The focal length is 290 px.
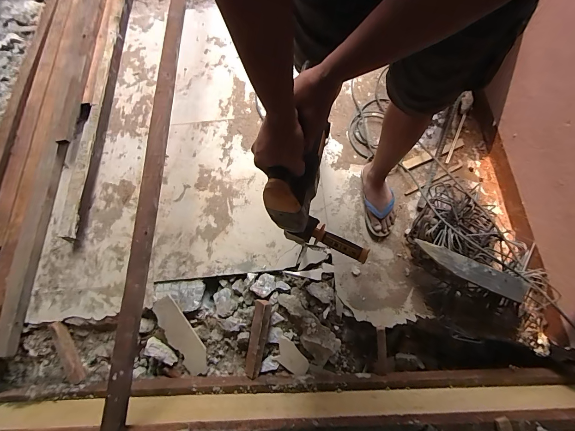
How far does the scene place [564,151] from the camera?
76.5 cm

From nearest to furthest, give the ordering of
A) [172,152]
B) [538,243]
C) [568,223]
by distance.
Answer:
[568,223], [538,243], [172,152]

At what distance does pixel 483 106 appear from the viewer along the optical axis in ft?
3.604

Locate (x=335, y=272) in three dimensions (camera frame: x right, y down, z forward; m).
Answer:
(0.160, 0.189, 0.962)

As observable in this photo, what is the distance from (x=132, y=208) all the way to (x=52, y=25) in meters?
1.047

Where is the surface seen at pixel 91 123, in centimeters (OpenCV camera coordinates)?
(-73.9, -34.6, 109.1)

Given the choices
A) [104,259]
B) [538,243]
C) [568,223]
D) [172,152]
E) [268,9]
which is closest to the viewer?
[268,9]

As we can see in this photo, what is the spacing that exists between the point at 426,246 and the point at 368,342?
391mm

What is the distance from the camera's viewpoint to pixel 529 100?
0.876m

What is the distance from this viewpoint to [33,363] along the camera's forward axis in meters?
0.963

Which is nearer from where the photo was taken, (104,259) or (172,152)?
(104,259)

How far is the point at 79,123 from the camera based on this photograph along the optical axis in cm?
114.9

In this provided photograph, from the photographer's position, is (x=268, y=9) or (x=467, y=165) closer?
(x=268, y=9)

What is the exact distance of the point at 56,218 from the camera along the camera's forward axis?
1033 mm

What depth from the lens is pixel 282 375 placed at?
92.8 cm

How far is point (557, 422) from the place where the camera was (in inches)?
25.92

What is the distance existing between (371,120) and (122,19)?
123.9 cm

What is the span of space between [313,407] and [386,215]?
2.050 ft

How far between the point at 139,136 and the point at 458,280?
4.164 feet

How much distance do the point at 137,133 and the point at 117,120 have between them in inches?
4.68

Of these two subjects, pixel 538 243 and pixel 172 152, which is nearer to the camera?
pixel 538 243

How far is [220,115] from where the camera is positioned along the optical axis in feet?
3.870

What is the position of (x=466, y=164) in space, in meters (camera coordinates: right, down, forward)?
(0.656, -0.185, 1.059)
